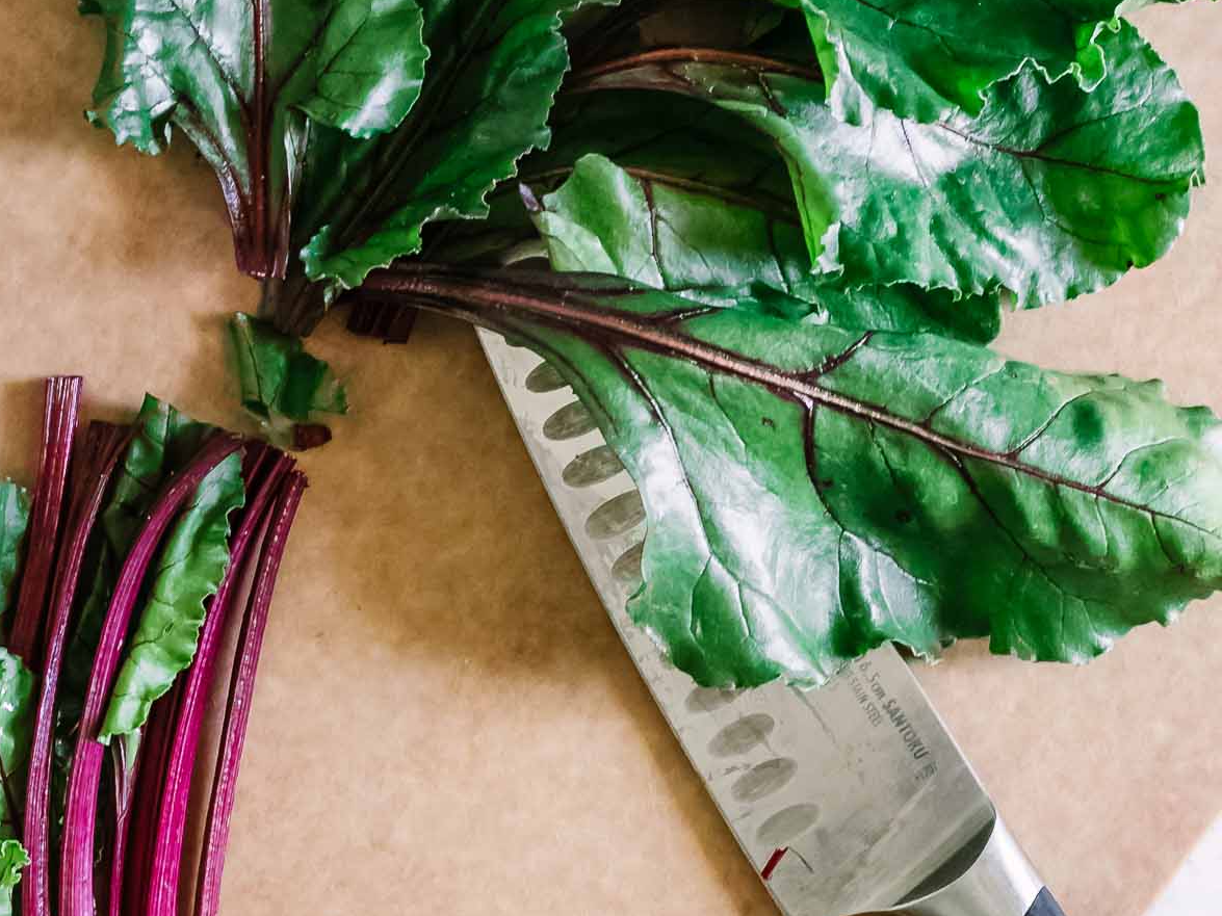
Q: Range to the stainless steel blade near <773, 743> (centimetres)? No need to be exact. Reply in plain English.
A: 49cm, roughly.
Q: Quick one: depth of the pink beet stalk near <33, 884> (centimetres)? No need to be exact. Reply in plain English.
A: Approximately 48cm.
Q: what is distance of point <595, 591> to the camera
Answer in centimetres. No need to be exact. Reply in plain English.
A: Roughly 50cm from the viewpoint.
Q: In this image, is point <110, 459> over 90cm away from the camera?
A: No
